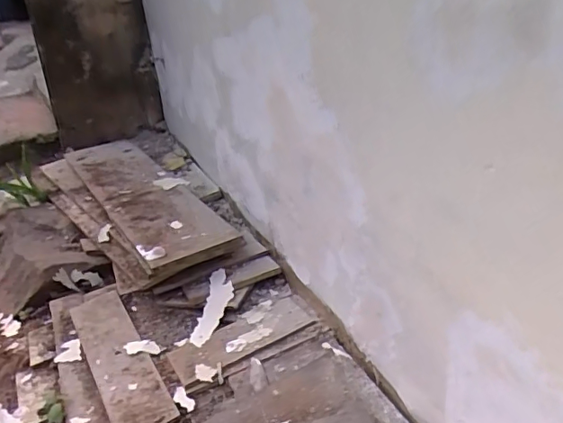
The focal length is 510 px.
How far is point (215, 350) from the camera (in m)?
0.709
